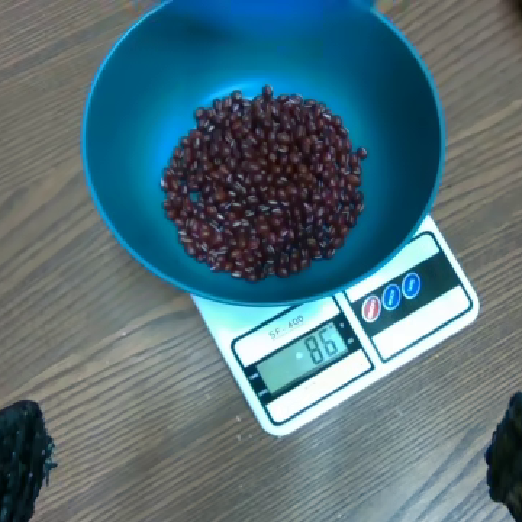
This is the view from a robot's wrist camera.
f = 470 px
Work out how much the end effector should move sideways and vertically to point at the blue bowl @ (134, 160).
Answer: 7.8 cm left, 1.0 cm up
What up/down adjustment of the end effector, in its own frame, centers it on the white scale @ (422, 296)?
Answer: 7.3 cm down
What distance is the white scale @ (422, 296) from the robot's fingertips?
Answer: about 21.2 cm
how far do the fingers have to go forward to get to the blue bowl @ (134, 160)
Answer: about 18.3 cm
